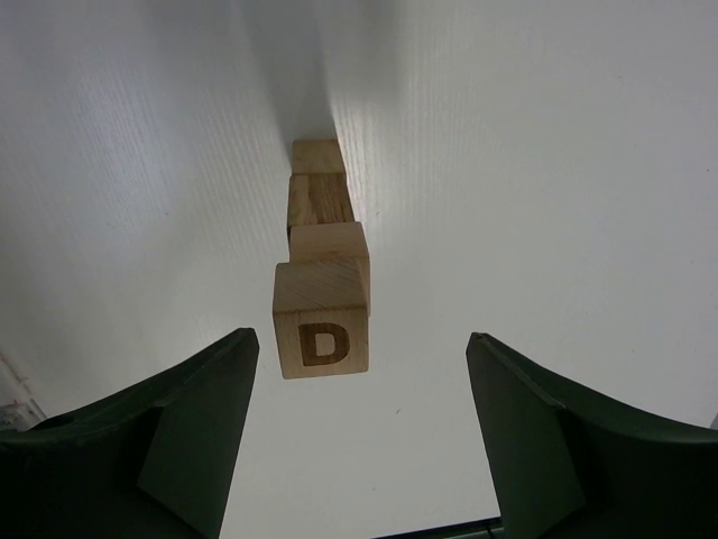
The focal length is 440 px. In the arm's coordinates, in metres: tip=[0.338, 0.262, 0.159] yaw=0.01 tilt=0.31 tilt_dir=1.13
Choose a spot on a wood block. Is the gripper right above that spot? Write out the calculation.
Wood block: at (320, 313)
Going straight down, the gripper lands at: (359, 339)
Gap right in the image ≈ -0.012 m
Gap up in the image ≈ 0.014 m
Image right, in the arm's axes = (cos(yaw), sin(yaw)) = (cos(0.01), sin(0.01)) = (1.000, 0.010)
Image up, in the arm's axes = (-sin(yaw), cos(yaw)) = (-0.010, 1.000)
Move = gap right * image right + gap up * image up = -0.012 * (1.000, 0.010) + 0.014 * (-0.010, 1.000) = (-0.012, 0.014) m
New position = tip + move = (0.338, 0.262) + (-0.012, 0.014) = (0.326, 0.276) m
Distance to move = sqrt((-0.012)^2 + 0.014^2) = 0.018 m
Lined up (within 0.02 m)? 0.018 < 0.02, so yes
